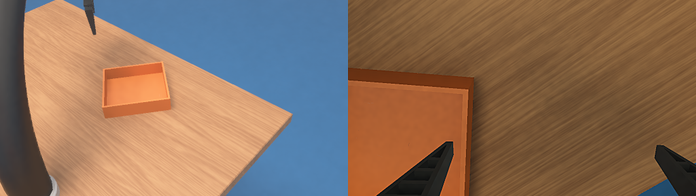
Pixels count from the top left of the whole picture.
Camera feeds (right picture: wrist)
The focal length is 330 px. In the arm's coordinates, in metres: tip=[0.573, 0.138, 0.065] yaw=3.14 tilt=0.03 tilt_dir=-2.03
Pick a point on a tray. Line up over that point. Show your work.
Tray: pixel (393, 140)
Where the gripper would land: (538, 78)
Gap right in the image ≈ -0.135 m
Gap up in the image ≈ -0.063 m
Image right, in the arm's axes = (cos(yaw), sin(yaw)) = (cos(3.14), sin(3.14)) = (-1.000, 0.002)
Image up, in the arm's axes = (-sin(yaw), cos(yaw)) = (-0.002, -1.000)
Move = gap right · image right + gap up · image up = -0.135 · (-1.000, 0.002) + (-0.063) · (-0.002, -1.000) = (0.135, 0.063) m
New position = tip + move = (0.573, 0.138) + (0.135, 0.063) = (0.708, 0.201) m
Distance to move = √(0.135² + 0.063²) = 0.149 m
Lined up before the move (within 0.02 m)? 0.149 ≥ 0.02, so no
